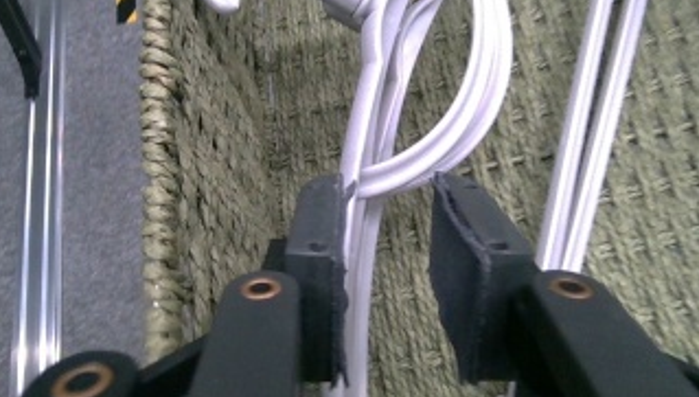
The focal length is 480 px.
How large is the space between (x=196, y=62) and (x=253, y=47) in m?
0.107

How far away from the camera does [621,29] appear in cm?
22.3

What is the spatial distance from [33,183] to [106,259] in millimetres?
236

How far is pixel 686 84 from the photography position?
21.9 centimetres

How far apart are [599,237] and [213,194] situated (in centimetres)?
16.0

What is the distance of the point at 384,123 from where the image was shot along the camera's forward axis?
0.559 feet

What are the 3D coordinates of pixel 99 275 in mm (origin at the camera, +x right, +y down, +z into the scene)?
(-450, 138, 848)

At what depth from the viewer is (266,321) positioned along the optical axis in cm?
6.4

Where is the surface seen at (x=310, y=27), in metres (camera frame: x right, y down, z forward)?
(-0.021, -0.090, 0.248)

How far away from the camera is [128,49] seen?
0.994m

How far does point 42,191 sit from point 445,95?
0.939 metres

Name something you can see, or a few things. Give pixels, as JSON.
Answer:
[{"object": "hanger bar", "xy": [358, 242]}]

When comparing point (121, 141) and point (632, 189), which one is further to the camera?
point (121, 141)

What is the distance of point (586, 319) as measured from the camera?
64mm

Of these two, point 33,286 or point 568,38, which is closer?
point 568,38

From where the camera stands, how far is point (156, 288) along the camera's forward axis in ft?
0.309

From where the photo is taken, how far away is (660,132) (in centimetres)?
21.3

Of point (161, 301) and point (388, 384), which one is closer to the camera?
point (161, 301)
